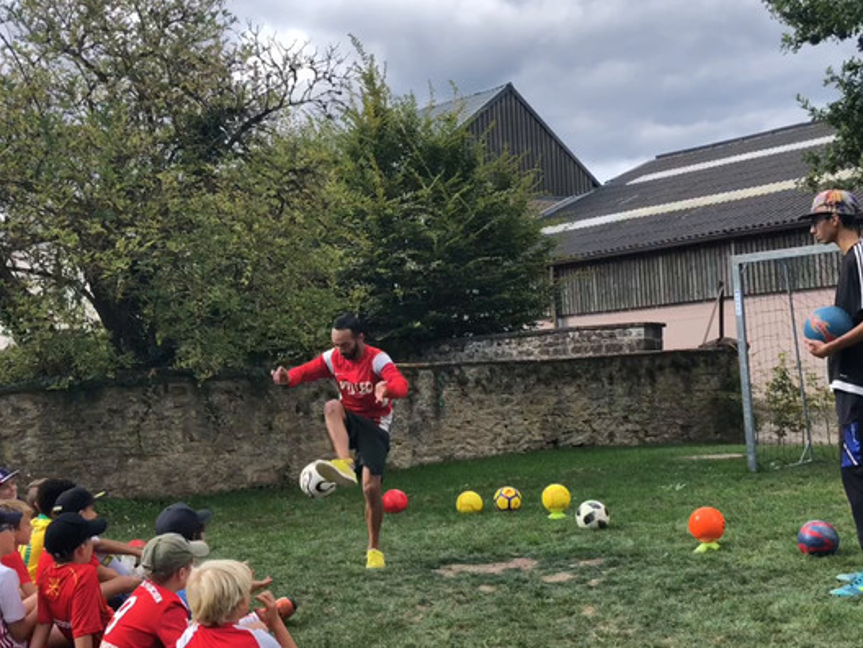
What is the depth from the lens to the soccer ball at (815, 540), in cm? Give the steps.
Edges: (796, 537), (839, 537)
Real span across the line of sight ~ 30.5 cm
Apparent span = 839 - 796 = 43 px
Focal length ~ 960 px
Distance = focal length * real span / apparent span = 960 * 30.5 / 43 = 680.9 cm
